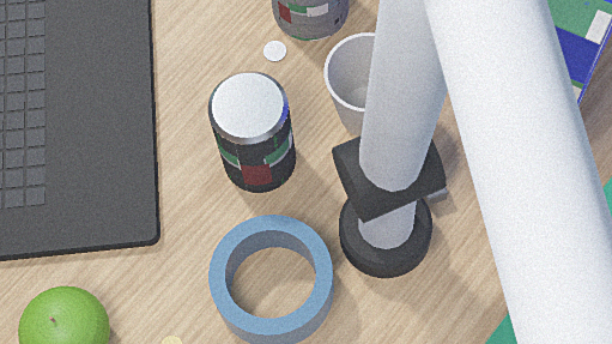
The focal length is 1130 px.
What is the direct line distance between the surface at <59, 50> and the coin located at <274, 50>?
a: 20.3 cm
b: 42.0 cm
a
which one closer to camera, the surface at <59, 50> or the surface at <550, 240>?
a: the surface at <59, 50>
b: the surface at <550, 240>
b
In this picture, how far from the camera is the coin located at <274, 50>?
a: 54.1 cm
b: 107.4 cm
c: 27.3 cm
d: 213.2 cm
b
How far is the surface at <88, 98> from where the picture was taken?
a: 48.2 cm
b: 105.4 cm
b
What's the distance from my viewpoint to the surface at <477, 219>?
a: 159.2 cm
b: 100.5 cm
b
Is the surface at <30, 157> less than 40 cm away from where the picture was taken?
a: No
b: Yes
a
What's the spatial distance between the surface at <88, 98> and the surface at <477, 219>?
a: 72.1 cm
b: 19.4 cm
c: 138.9 cm
d: 37.4 cm
d
